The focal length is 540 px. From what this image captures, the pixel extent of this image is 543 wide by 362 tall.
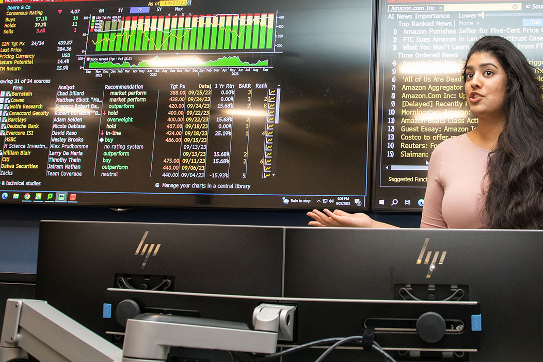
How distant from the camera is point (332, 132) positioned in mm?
2127

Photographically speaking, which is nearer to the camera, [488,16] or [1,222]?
[488,16]

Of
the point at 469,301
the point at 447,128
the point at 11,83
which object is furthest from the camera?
the point at 11,83

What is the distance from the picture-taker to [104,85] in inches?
93.3

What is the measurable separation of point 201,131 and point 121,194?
0.42 meters

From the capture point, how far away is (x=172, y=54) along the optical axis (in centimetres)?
234

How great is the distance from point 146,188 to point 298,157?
638 mm

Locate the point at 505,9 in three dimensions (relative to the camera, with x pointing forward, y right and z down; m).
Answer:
(2.08, 0.95, -0.69)

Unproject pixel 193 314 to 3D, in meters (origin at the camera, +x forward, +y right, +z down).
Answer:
(0.87, -0.12, 0.21)

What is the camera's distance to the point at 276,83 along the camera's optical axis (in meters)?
2.22

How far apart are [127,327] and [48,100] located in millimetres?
1960

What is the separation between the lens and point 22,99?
244 cm

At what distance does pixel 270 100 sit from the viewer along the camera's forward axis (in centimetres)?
221

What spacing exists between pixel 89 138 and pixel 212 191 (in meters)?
0.60

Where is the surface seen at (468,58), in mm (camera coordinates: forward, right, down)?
(1734, 659, -412)

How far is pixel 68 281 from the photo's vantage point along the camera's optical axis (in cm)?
100

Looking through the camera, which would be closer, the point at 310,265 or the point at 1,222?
the point at 310,265

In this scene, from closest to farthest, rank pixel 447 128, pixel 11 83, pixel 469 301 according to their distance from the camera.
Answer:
1. pixel 469 301
2. pixel 447 128
3. pixel 11 83

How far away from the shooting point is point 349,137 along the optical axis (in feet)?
6.92

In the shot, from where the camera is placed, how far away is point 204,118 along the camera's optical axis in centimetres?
226

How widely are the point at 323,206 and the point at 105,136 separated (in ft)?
3.19

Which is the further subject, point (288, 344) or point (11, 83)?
point (11, 83)

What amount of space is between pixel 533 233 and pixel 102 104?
1.95 m
